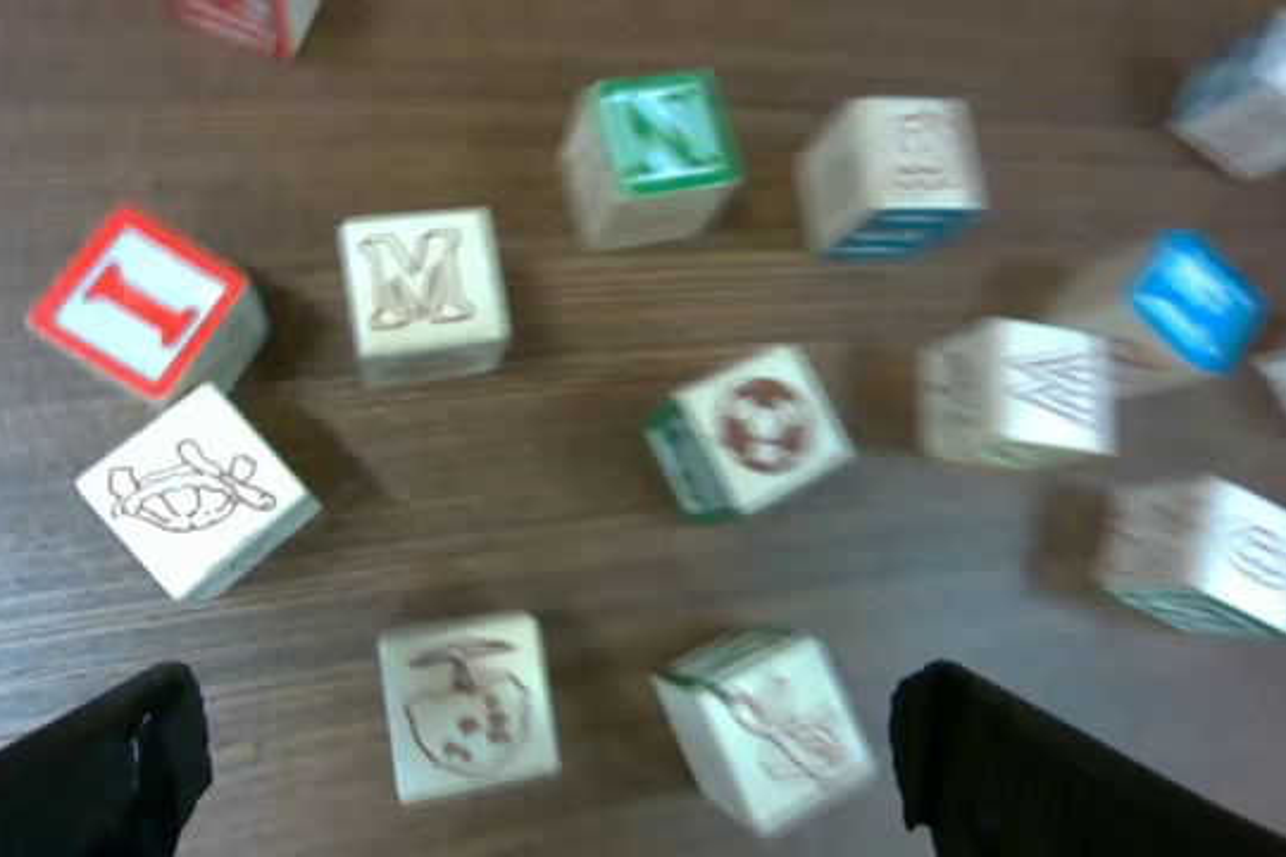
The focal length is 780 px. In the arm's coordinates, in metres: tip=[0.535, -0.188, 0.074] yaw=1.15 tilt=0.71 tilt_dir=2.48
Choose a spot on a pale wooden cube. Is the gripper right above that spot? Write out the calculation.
Pale wooden cube: at (1210, 551)
Spot straight below the gripper: (500, 668)
Offset right in the picture ≈ 0.173 m
Offset up in the picture ≈ 0.026 m
Picture right, in the arm's axes = (cos(yaw), sin(yaw)) = (cos(1.15), sin(1.15)) = (0.408, 0.913)
Picture up, in the arm's axes = (-sin(yaw), cos(yaw)) = (-0.913, 0.408)
Move = offset right × picture right + offset up × picture up = 0.173 × (0.408, 0.913) + 0.026 × (-0.913, 0.408) = (0.047, 0.169) m
Target = tip + move = (0.535, -0.188) + (0.047, 0.169) = (0.582, -0.019) m
Length of the move = √(0.047² + 0.169²) = 0.175 m
Lined up (within 0.02 m)? 0.175 ≥ 0.02, so no
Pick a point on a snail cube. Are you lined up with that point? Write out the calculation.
Snail cube: at (744, 432)
Spot straight below the gripper: (500, 668)
Offset right in the picture ≈ 0.051 m
Offset up in the picture ≈ 0.049 m
Picture right, in the arm's axes = (cos(yaw), sin(yaw)) = (cos(1.15), sin(1.15)) = (0.408, 0.913)
Picture up, in the arm's axes = (-sin(yaw), cos(yaw)) = (-0.913, 0.408)
Move = offset right × picture right + offset up × picture up = 0.051 × (0.408, 0.913) + 0.049 × (-0.913, 0.408) = (-0.024, 0.067) m
Target = tip + move = (0.535, -0.188) + (-0.024, 0.067) = (0.511, -0.121) m
Length of the move = √((-0.024)² + 0.067²) = 0.071 m
Lined up (within 0.02 m)? 0.071 ≥ 0.02, so no
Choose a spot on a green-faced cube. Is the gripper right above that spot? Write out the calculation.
Green-faced cube: at (648, 155)
Spot straight below the gripper: (500, 668)
Offset right in the picture ≈ 0.031 m
Offset up in the picture ≈ 0.114 m
Picture right, in the arm's axes = (cos(yaw), sin(yaw)) = (cos(1.15), sin(1.15)) = (0.408, 0.913)
Picture up, in the arm's axes = (-sin(yaw), cos(yaw)) = (-0.913, 0.408)
Move = offset right × picture right + offset up × picture up = 0.031 × (0.408, 0.913) + 0.114 × (-0.913, 0.408) = (-0.091, 0.075) m
Target = tip + move = (0.535, -0.188) + (-0.091, 0.075) = (0.444, -0.113) m
Length of the move = √((-0.091)² + 0.075²) = 0.118 m
Lined up (within 0.02 m)? 0.118 ≥ 0.02, so no
